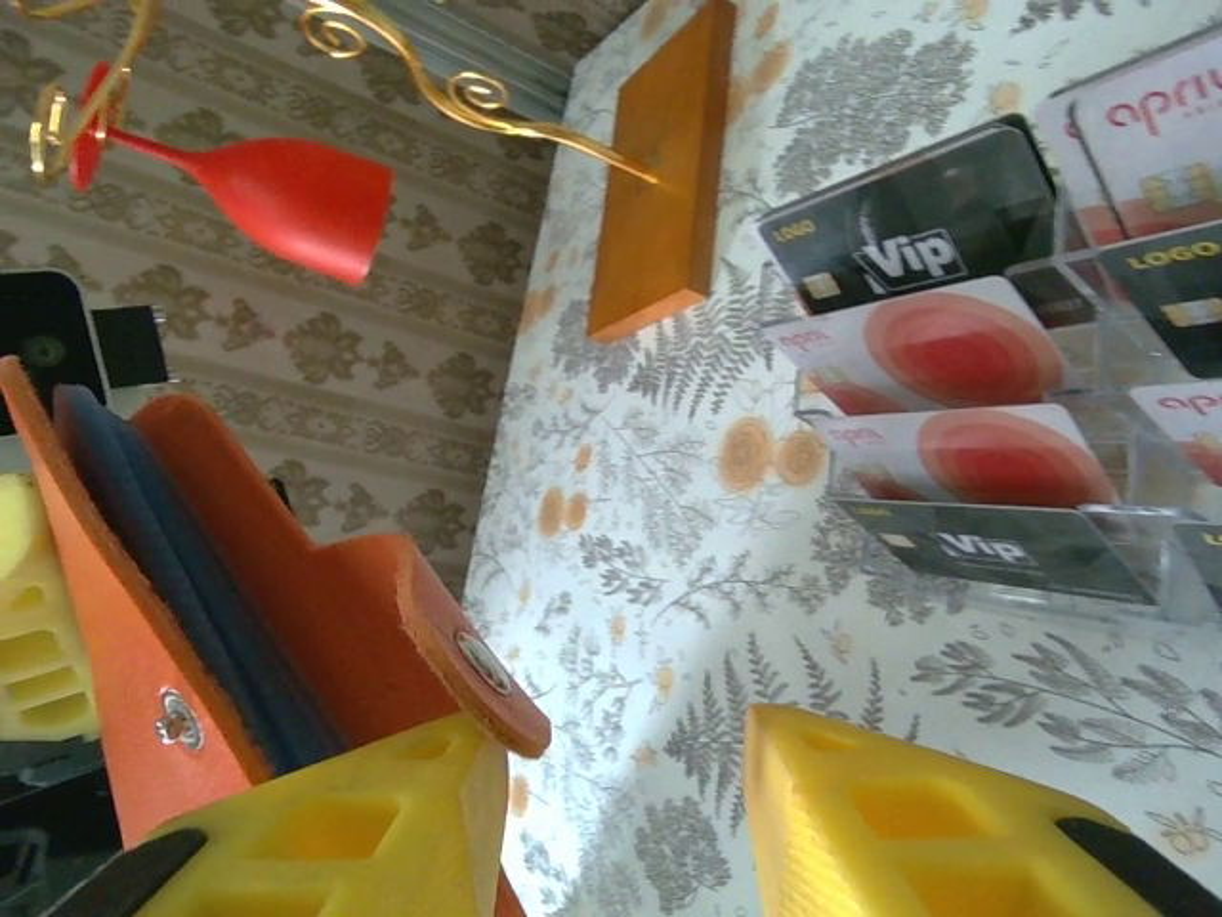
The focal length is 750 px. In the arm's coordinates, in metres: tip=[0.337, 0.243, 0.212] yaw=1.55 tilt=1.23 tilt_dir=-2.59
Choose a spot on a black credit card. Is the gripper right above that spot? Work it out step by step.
Black credit card: pixel (957, 211)
Spot straight below the gripper: right of the picture
Gap right in the picture ≈ 0.014 m (measured in the arm's xy plane; from this camera angle, the point appears left of the landing spot)
Gap up in the picture ≈ 0.128 m
Picture right, in the arm's axes = (cos(yaw), sin(yaw)) = (cos(1.55), sin(1.55)) = (0.021, 1.000)
Picture up, in the arm's axes = (-sin(yaw), cos(yaw)) = (-1.000, 0.021)
Move = gap right × picture right + gap up × picture up = 0.014 × (0.021, 1.000) + 0.128 × (-1.000, 0.021) = (-0.128, 0.017) m
Target = tip + move = (0.337, 0.243) + (-0.128, 0.017) = (0.209, 0.260) m
Distance to move = √((-0.128)² + 0.017²) = 0.129 m
Lined up (within 0.02 m)? 0.129 ≥ 0.02, so no
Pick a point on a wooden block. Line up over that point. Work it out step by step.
Wooden block: pixel (659, 228)
Spot straight below the gripper: right of the picture
Gap right in the picture ≈ -0.204 m
Gap up in the picture ≈ 0.343 m
Picture right, in the arm's axes = (cos(yaw), sin(yaw)) = (cos(1.55), sin(1.55)) = (0.021, 1.000)
Picture up, in the arm's axes = (-sin(yaw), cos(yaw)) = (-1.000, 0.021)
Move = gap right × picture right + gap up × picture up = -0.204 × (0.021, 1.000) + 0.343 × (-1.000, 0.021) = (-0.347, -0.197) m
Target = tip + move = (0.337, 0.243) + (-0.347, -0.197) = (-0.010, 0.046) m
Distance to move = √((-0.347)² + (-0.197)²) = 0.399 m
Lined up before the move (within 0.02 m)? 0.399 ≥ 0.02, so no
